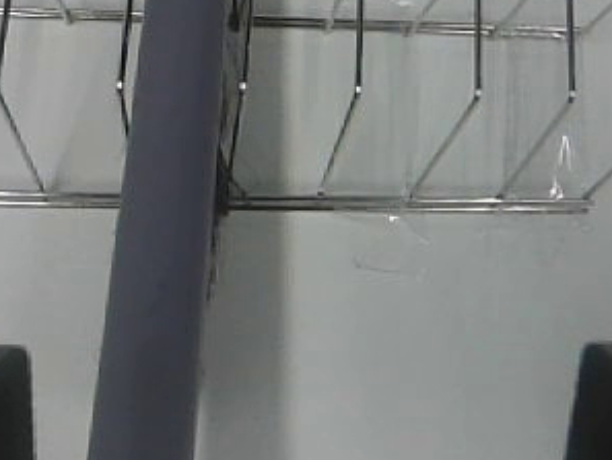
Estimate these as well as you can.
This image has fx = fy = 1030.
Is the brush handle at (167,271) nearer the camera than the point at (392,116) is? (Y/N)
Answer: Y
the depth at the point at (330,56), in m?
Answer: The depth is 0.434 m.
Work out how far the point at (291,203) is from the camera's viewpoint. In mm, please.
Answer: 417 mm or so.
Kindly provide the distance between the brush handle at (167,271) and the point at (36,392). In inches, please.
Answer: About 5.1 in, straight-line.
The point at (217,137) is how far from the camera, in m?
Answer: Its depth is about 0.318 m.
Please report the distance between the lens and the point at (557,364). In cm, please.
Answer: The depth is 41.4 cm.
